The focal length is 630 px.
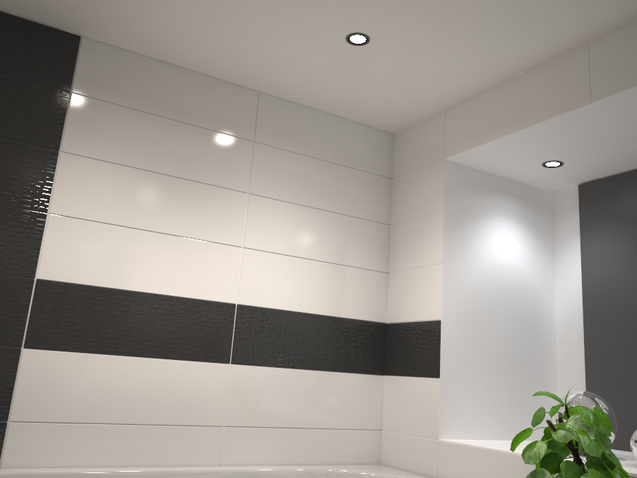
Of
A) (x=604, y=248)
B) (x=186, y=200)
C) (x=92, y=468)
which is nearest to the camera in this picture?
(x=92, y=468)

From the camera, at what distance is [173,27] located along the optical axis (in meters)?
2.72

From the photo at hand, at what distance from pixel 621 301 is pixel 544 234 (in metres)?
0.60

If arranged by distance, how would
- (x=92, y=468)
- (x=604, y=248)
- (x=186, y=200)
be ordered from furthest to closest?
(x=604, y=248), (x=186, y=200), (x=92, y=468)

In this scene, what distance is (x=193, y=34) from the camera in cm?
277

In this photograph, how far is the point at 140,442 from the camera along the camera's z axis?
107 inches

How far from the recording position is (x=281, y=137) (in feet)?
10.9

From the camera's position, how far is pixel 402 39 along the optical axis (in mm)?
2674

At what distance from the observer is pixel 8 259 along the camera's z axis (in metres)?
2.57

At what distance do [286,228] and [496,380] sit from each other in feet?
4.35

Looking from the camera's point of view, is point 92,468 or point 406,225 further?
point 406,225

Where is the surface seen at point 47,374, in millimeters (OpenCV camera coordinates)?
(-1095, 547, 2584)

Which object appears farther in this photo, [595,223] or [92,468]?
[595,223]

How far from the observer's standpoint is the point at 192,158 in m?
3.04

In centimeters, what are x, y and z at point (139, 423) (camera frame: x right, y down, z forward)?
(-77, 79, 274)

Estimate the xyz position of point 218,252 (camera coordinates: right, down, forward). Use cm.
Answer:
(-48, 6, 304)

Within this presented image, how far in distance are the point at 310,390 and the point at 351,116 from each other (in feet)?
4.95

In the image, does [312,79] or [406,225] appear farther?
[406,225]

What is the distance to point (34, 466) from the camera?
2.51m

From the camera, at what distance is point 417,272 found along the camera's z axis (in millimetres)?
3311

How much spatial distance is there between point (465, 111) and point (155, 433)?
214 centimetres

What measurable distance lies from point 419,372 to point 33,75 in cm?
227

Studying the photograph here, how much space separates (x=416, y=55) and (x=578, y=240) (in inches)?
58.1
